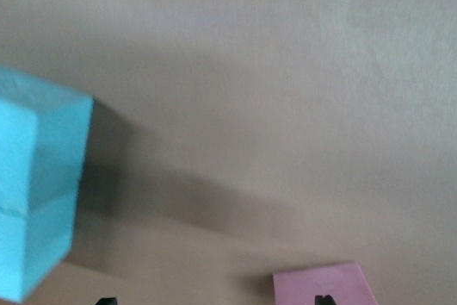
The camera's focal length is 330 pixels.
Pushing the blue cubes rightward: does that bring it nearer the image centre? yes
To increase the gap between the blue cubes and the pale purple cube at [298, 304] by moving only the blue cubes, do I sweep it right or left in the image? left
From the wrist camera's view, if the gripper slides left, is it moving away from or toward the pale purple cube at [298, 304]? away from
